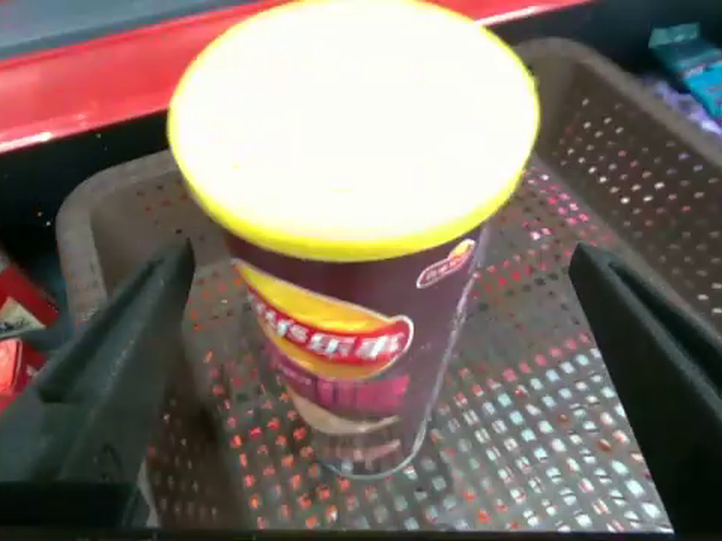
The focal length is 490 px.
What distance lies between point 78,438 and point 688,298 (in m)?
0.38

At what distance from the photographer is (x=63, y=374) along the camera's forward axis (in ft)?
0.25

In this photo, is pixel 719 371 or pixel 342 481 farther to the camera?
pixel 342 481

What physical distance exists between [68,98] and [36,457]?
0.25 metres

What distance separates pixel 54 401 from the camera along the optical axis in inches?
2.92

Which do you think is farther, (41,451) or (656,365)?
(656,365)

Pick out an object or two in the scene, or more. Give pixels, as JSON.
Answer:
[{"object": "can", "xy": [354, 314]}]

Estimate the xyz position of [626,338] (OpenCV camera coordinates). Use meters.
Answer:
(0.054, 0.014, 0.100)

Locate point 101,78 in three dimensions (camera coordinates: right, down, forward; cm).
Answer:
(-13.9, -10.3, 25.9)

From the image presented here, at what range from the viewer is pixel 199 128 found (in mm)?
110

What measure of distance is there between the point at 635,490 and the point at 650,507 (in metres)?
0.01

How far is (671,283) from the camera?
0.35 meters

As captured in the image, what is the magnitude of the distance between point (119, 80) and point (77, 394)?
0.790ft

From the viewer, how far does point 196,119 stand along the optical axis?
0.366 feet

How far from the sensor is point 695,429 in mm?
81

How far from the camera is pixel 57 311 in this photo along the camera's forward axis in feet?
1.90

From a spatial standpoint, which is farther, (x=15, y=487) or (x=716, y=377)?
(x=716, y=377)

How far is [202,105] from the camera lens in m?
0.11
